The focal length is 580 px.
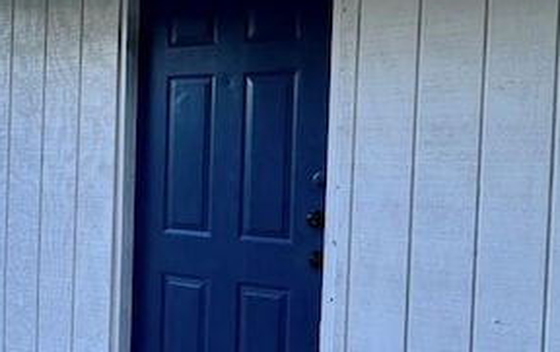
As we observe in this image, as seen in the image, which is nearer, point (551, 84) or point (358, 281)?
point (551, 84)

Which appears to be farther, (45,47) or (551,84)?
(45,47)

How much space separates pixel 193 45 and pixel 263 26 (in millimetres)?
317

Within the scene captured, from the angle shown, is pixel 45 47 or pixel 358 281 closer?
pixel 358 281

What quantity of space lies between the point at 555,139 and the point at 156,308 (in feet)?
5.41

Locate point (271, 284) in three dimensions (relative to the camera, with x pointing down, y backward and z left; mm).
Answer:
(390, -2195, 27)

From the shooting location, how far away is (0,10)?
252cm

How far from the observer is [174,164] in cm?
234

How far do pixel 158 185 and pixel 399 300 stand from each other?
3.55ft

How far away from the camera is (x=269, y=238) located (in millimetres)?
2180

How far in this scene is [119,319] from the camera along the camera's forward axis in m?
2.41

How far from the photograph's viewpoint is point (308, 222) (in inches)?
82.2

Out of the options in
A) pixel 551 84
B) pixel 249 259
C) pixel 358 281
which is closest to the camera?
pixel 551 84

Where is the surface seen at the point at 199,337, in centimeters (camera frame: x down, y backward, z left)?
(61, -236, 31)

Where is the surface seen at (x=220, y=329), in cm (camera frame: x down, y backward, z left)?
(57, -231, 22)

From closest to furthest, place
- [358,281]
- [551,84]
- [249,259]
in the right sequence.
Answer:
[551,84] < [358,281] < [249,259]

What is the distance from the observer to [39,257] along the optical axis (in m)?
2.53

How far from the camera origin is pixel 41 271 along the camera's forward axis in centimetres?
253

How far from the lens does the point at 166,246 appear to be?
2.39 meters

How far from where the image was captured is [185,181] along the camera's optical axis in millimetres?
2325

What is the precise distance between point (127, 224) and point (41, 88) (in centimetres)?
69

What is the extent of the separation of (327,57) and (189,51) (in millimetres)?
597

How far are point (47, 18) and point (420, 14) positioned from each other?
62.5 inches
